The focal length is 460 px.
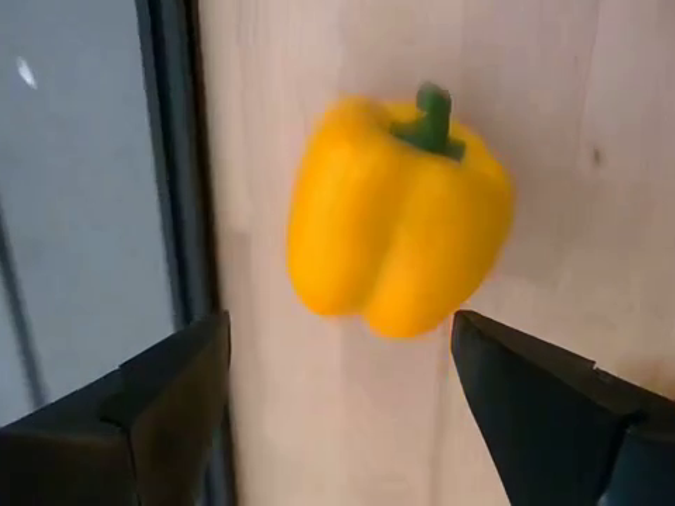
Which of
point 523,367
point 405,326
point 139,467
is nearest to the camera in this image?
point 139,467

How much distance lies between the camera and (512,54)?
6.99 inches

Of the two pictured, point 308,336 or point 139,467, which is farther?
point 308,336

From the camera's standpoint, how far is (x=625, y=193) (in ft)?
0.61

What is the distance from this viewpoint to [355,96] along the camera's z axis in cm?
19.3

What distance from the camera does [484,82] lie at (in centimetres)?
18.2

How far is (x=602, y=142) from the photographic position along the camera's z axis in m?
0.18

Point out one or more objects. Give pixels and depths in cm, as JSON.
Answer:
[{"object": "pepper", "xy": [398, 218], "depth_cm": 13.6}]

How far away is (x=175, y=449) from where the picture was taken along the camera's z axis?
2.72 inches

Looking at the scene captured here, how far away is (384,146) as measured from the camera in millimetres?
132

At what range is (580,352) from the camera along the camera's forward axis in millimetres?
209

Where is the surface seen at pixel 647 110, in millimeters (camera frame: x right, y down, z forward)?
(114, -53, 175)

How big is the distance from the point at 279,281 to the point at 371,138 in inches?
4.45

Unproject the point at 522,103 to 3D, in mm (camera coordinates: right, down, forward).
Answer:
(72, -58, 182)

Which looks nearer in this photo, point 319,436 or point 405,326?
point 405,326

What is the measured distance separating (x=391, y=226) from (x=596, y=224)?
0.10 meters

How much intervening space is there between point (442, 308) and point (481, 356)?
0.06 meters

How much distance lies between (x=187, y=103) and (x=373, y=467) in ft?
0.69
